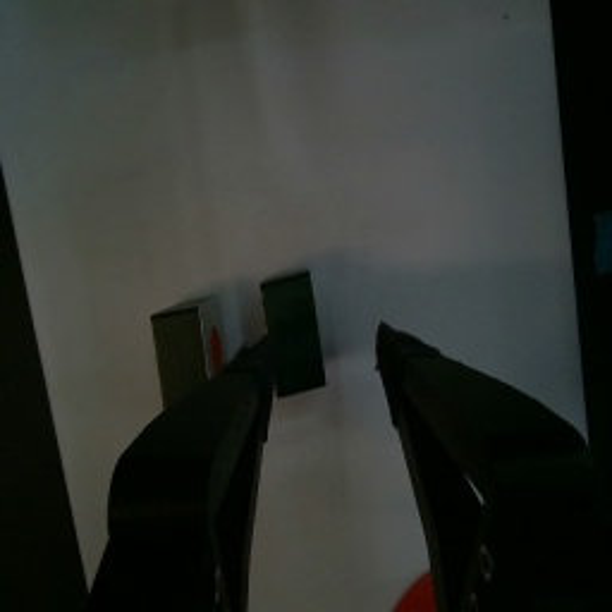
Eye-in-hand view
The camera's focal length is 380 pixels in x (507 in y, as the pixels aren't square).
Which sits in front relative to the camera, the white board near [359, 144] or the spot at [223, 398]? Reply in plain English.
In this photo, of the white board near [359, 144] and the spot at [223, 398], the one closer to the camera is the spot at [223, 398].

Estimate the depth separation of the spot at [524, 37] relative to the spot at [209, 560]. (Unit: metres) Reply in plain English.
Along the optical axis, the spot at [524, 37] is offset behind the spot at [209, 560] by 0.108m.

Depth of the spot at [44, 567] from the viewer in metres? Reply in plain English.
The spot at [44, 567] has a depth from the camera of 0.190m.

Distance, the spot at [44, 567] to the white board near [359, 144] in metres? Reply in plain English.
A string stretched from the spot at [44, 567] to the white board near [359, 144] would measure 0.226m.

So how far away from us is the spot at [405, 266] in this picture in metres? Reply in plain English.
The distance from the camera to the spot at [405, 266] is 0.187m.

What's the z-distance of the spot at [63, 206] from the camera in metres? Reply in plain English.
From the lens, the spot at [63, 206] is about 0.177m away.

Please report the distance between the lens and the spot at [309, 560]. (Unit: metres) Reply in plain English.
The estimated depth of the spot at [309, 560] from the camera is 0.196m.

